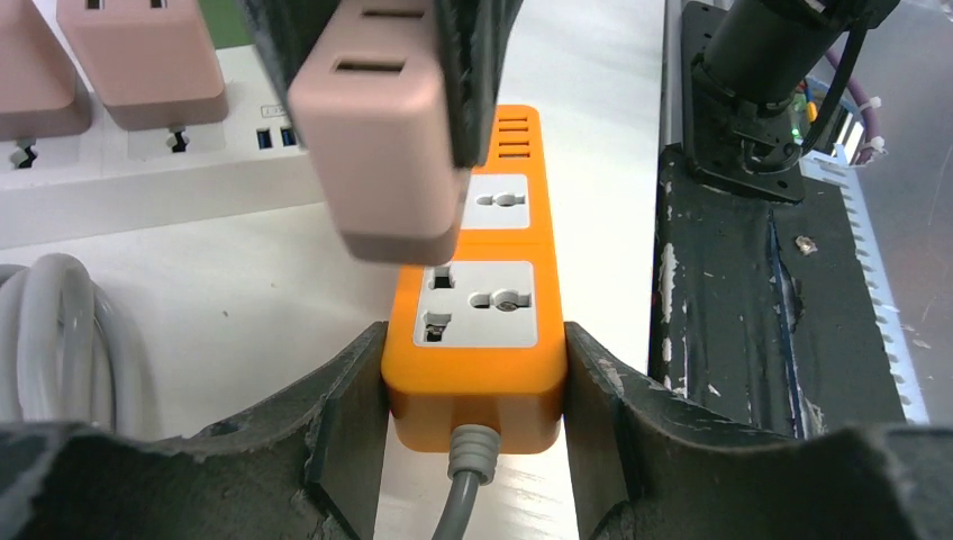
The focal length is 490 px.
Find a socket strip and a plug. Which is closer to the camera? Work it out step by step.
Socket strip: at (474, 348), depth ≈ 12.6 cm
Plug: at (141, 39), depth ≈ 16.3 cm
Compare the depths: 12.6 < 16.3
Closer to the camera: socket strip
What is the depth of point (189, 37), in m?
0.169
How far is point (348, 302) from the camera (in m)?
0.200
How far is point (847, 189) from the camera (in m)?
0.300
